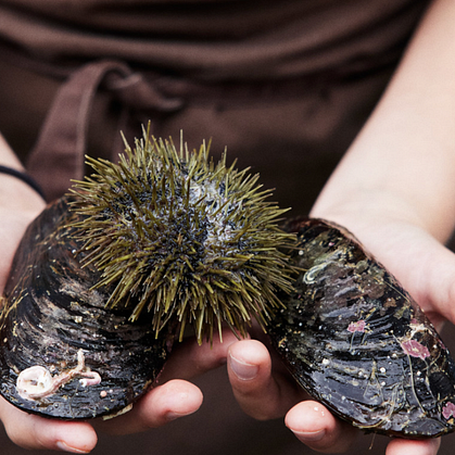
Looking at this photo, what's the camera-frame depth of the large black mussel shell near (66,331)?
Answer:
11.1 inches
